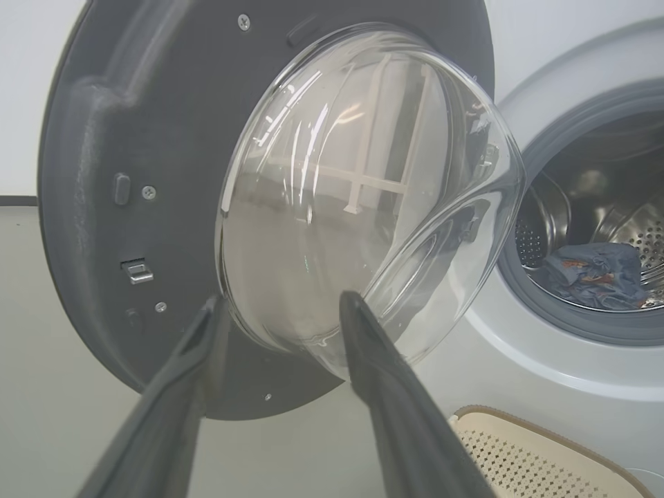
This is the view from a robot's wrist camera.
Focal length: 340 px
Between the surface at (473,420) and the surface at (472,61), the object deeper in the scene is the surface at (473,420).
Between the surface at (566,107) and the surface at (220,145), the object deeper in the scene is the surface at (566,107).
Between the surface at (594,258) and the surface at (109,234), the object deeper in the scene is the surface at (594,258).
The distance from the camera to the surface at (133,127) is 157 mm.
The 3D distance between the surface at (133,127) and the surface at (566,107) comes to 484 mm.
